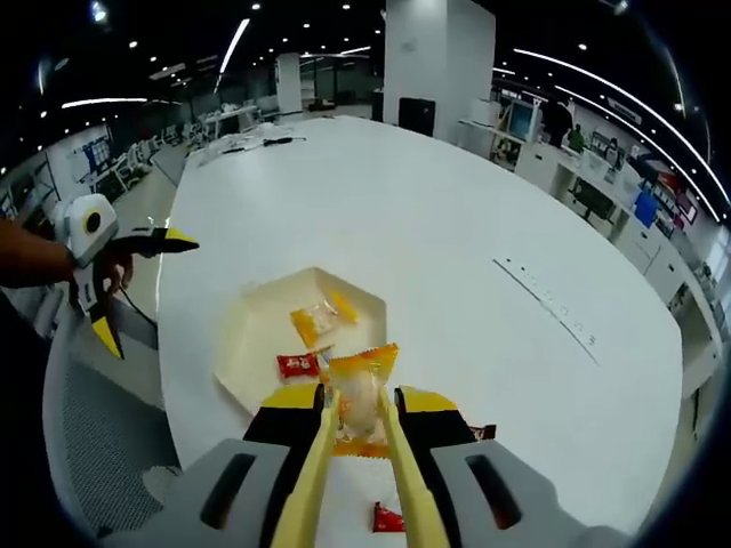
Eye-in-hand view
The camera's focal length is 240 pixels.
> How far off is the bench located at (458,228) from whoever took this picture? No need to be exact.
47 cm
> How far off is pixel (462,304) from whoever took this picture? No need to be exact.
33 cm
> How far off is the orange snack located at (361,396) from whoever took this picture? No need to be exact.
12 cm
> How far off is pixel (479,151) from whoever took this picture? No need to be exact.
228 cm
